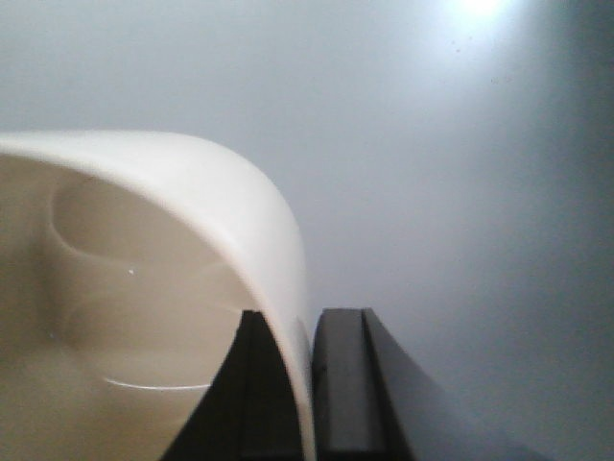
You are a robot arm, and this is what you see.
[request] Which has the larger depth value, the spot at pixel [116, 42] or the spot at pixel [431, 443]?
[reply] The farther one is the spot at pixel [116, 42].
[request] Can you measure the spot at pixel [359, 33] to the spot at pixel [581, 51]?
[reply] Straight line: 62 centimetres.
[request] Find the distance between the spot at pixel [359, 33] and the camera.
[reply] It's roughly 140 centimetres from the lens.
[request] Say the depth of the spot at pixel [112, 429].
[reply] Somewhere near 16 centimetres.
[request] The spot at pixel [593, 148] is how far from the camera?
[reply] About 119 centimetres.
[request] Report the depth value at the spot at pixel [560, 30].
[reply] 136 centimetres or so.
